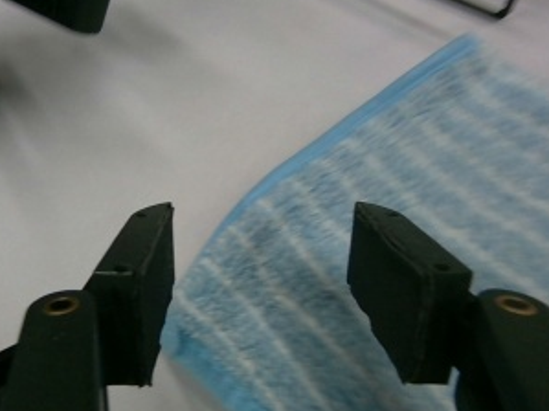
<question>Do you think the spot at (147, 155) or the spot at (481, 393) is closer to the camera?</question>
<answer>spot at (481, 393)</answer>
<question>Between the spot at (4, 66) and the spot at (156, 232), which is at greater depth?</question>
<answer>spot at (4, 66)</answer>
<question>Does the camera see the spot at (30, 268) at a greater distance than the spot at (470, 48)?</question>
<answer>No.</answer>
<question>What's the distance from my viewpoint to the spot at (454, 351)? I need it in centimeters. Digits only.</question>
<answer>7.5</answer>
